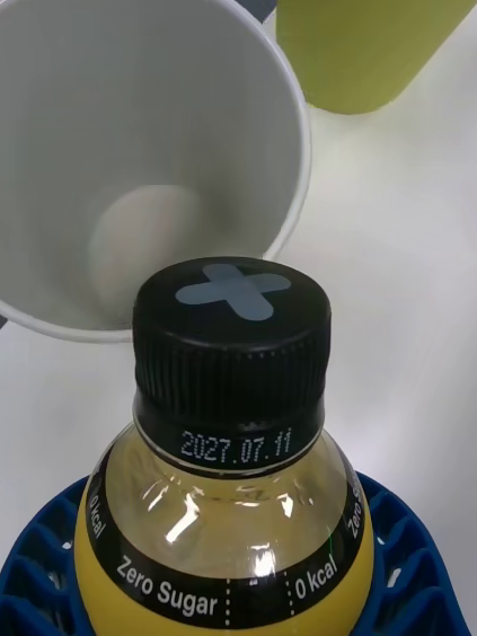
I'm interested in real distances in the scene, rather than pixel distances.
What's the as-the-crow-flies distance from the spot at (54, 7) to the spot at (378, 273)? A rough figure will do. Answer in a sentence.
The spot at (378, 273) lies at a distance from the spot at (54, 7) of about 352 millimetres.
From the camera, how far is the spot at (378, 273)? A rough figure will do. Answer in a sentence.
The spot at (378, 273) has a depth from the camera of 462 millimetres.
How far off is the spot at (80, 265) from whoever took this picture? A rough figure will do. Answer in a sentence.
Relative to the camera, the spot at (80, 265) sits at a depth of 419 millimetres.
Looking at this photo, what's the depth of the spot at (54, 7)? A rough figure will do. Answer in a sentence.
The spot at (54, 7) is at a depth of 251 millimetres.
What's the camera's distance to the spot at (333, 161)? A rough figure will do. Answer in a sentence.
Relative to the camera, the spot at (333, 161) sits at a depth of 475 millimetres.
Where along the depth axis is the spot at (351, 5), counting from the camera? A rough figure will do. Answer in a sentence.
The range from the camera to the spot at (351, 5) is 335 millimetres.
